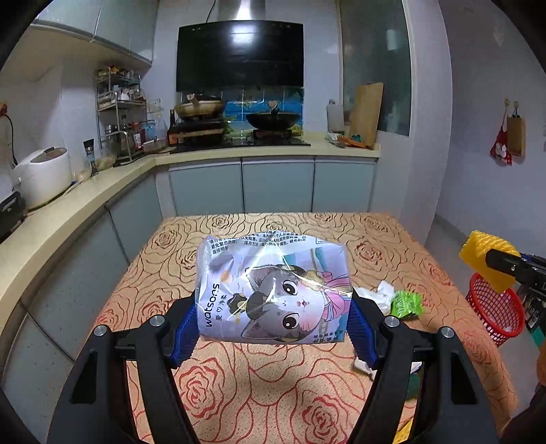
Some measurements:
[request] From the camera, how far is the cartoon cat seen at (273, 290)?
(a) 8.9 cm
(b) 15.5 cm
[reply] (a) 8.9 cm
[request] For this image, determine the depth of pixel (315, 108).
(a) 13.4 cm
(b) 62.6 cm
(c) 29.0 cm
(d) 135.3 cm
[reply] (d) 135.3 cm
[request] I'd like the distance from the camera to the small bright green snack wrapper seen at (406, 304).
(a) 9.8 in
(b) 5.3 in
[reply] (a) 9.8 in
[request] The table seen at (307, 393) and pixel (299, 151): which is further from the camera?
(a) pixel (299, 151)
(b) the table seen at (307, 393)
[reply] (a) pixel (299, 151)
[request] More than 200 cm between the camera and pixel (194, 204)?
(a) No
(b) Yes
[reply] (a) No
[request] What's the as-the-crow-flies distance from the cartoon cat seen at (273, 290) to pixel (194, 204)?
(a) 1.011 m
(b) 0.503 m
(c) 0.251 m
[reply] (a) 1.011 m
